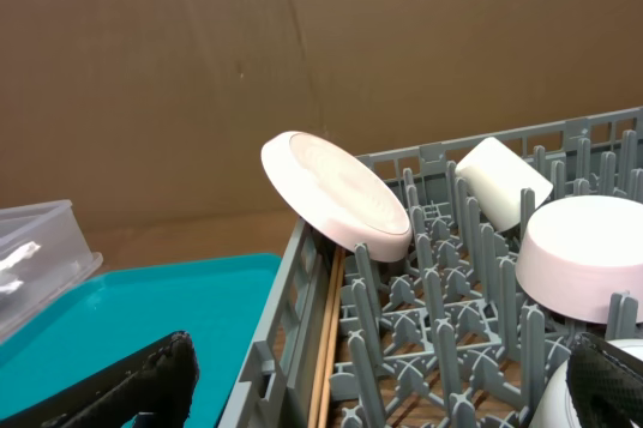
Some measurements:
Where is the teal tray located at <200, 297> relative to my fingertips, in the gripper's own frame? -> left 21.3cm; down 21.1cm; forward 29.8cm
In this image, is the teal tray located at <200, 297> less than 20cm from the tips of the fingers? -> nope
